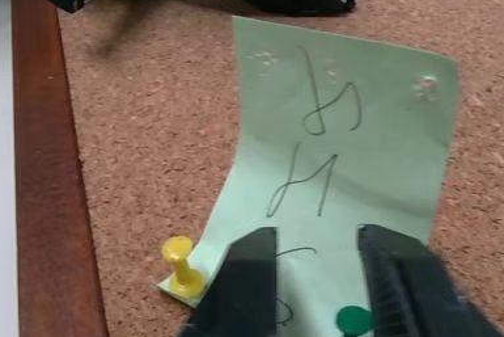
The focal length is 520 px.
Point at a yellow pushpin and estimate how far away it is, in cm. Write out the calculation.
Position in the image: (187, 282)
Edges: (172, 237), (190, 296)
Size in the image = √((190 − 172)² + (296 − 237)²) = 62 px
Real size ≈ 1.4 cm
Distance from the camera = focal length × real size / size in the image = 520 × 1.4 / 62 = 11.7 cm
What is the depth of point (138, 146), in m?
0.15
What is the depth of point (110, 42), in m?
0.19
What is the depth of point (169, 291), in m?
0.11
